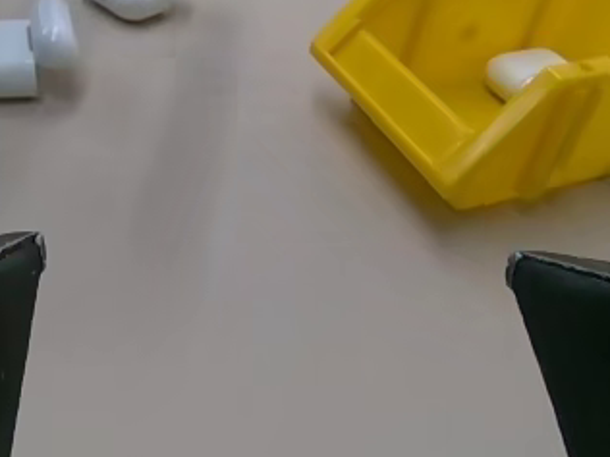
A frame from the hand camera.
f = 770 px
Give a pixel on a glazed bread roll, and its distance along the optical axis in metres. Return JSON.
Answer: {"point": null, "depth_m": null}
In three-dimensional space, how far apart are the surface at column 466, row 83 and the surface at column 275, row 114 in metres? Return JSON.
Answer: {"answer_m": 0.119}
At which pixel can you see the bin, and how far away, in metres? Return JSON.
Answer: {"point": [583, 105], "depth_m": 0.322}
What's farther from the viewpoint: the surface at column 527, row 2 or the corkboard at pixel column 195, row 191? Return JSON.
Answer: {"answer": null}
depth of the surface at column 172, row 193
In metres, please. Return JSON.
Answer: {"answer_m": 0.315}
